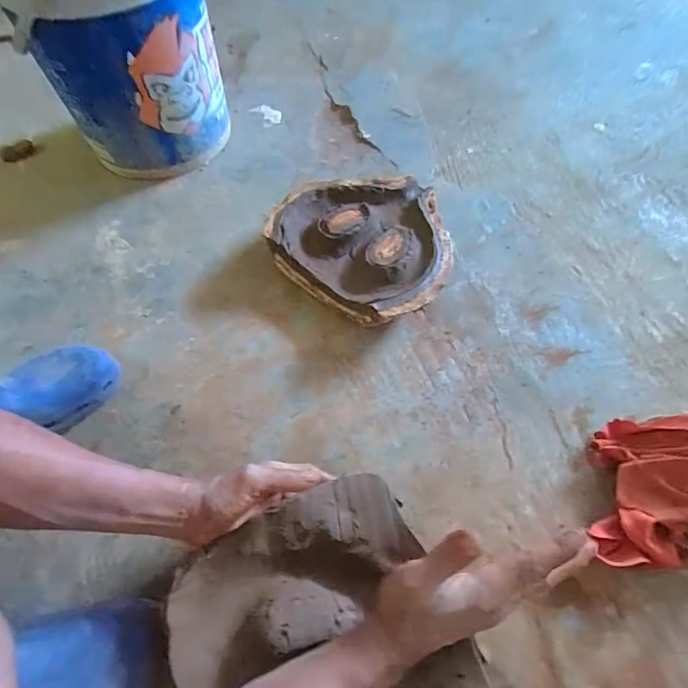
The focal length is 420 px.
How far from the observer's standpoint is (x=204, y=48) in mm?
677

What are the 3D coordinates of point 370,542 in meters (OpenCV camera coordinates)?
(0.026, 0.197, 0.421)

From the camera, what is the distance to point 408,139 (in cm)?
82.0

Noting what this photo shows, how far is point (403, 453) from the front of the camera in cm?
53.2

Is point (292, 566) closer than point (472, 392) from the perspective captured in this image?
Yes

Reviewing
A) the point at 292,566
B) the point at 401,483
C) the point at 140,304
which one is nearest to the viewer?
the point at 292,566

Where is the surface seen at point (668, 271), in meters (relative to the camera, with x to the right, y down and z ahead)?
(0.479, -0.107, 0.635)

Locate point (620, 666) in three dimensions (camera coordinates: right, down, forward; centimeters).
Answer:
(27.2, 31.8, 42.8)

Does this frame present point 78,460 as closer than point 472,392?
Yes

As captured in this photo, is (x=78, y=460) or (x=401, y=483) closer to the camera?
(x=78, y=460)

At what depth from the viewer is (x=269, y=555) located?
1.394 ft

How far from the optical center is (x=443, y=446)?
1.755ft

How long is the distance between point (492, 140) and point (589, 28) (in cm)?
44.7

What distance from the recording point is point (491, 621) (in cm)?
33.8

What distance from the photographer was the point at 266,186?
2.485ft

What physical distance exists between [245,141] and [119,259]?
1.099 ft

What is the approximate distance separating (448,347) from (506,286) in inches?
5.43

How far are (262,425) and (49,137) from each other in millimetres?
809

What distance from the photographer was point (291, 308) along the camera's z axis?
0.623 m

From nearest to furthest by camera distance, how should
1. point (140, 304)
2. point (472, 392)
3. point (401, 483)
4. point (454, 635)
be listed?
1. point (454, 635)
2. point (401, 483)
3. point (472, 392)
4. point (140, 304)

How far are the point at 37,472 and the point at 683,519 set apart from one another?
608 mm

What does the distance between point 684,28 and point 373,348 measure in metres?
1.054

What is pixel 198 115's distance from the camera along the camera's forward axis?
0.716 m
